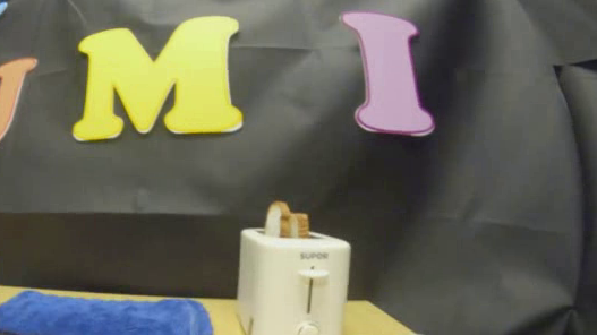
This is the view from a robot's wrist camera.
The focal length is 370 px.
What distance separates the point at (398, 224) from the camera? roughly 25.9 in
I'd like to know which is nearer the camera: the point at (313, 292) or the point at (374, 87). the point at (313, 292)
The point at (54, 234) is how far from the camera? roughly 23.6 in
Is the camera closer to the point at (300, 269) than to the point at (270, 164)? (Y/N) Y
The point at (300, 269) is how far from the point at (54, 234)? roughly 20.4 in
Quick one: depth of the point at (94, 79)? roughly 27.2 in
